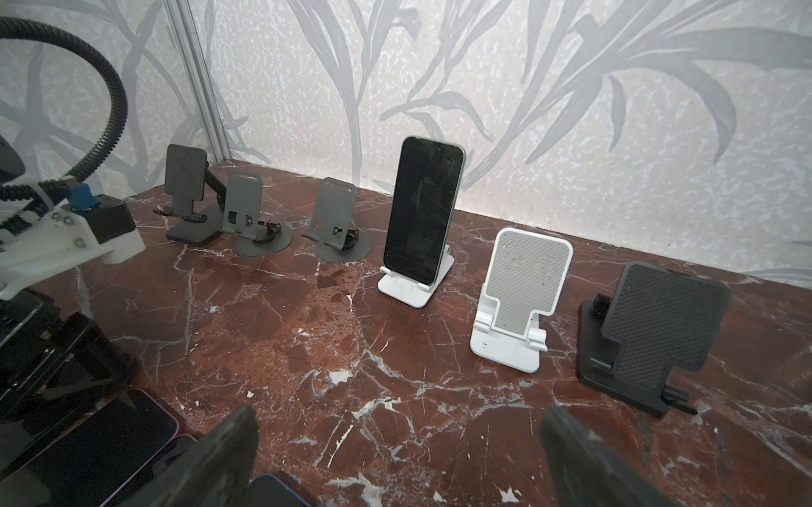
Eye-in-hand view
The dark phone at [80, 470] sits 0.265 m from the gripper's fingertips.
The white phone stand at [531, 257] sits 0.217 m from the gripper's fingertips.
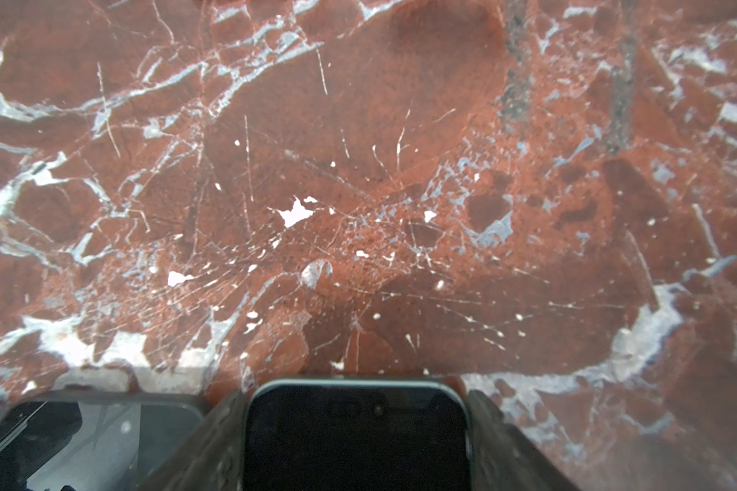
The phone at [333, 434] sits 0.011 m from the gripper's fingertips.
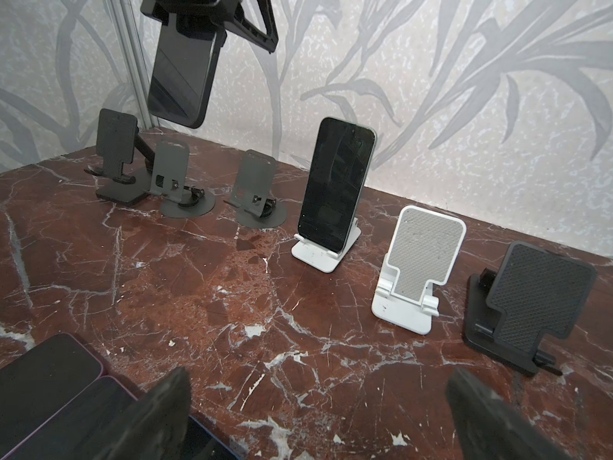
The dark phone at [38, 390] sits 0.260 m from the gripper's fingertips.
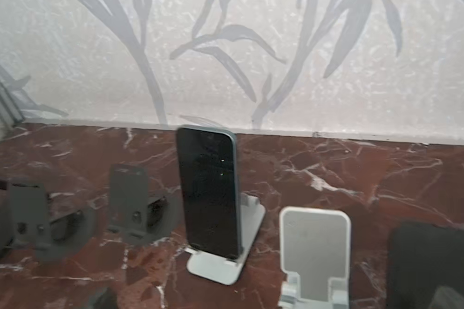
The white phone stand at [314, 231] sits 0.213 m from the gripper's fingertips.
